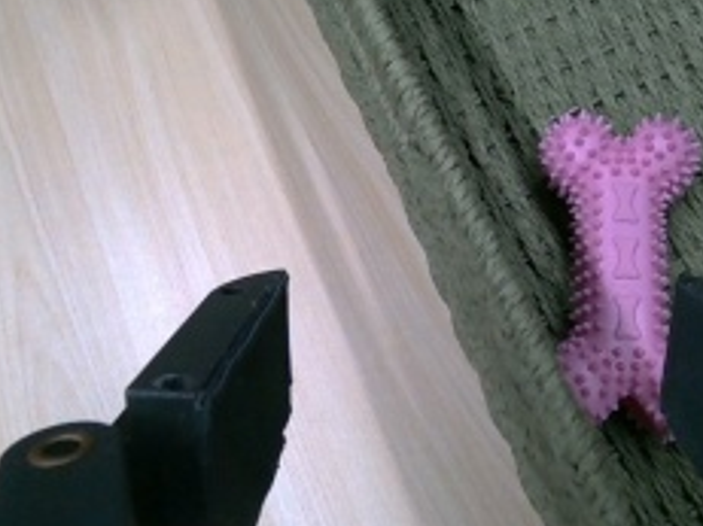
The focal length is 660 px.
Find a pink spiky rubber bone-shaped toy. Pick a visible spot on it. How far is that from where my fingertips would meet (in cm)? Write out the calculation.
Where the fingertips would meet: at (465, 305), depth ≈ 11.2 cm
Pink spiky rubber bone-shaped toy: at (622, 174), depth ≈ 23.5 cm
Ahead = object depth - fingertip depth = 23.5 - 11.2 = 12.3 cm
Right of the fingertips ≈ 6.6 cm
Down from the fingertips ≈ -3.9 cm
Total distance = √(ahead² + right² + down²) = √(12.3² + 6.6² + (-3.9)²) = 14.5 cm
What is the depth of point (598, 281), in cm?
22.6
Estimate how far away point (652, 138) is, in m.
0.24
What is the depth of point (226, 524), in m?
0.07
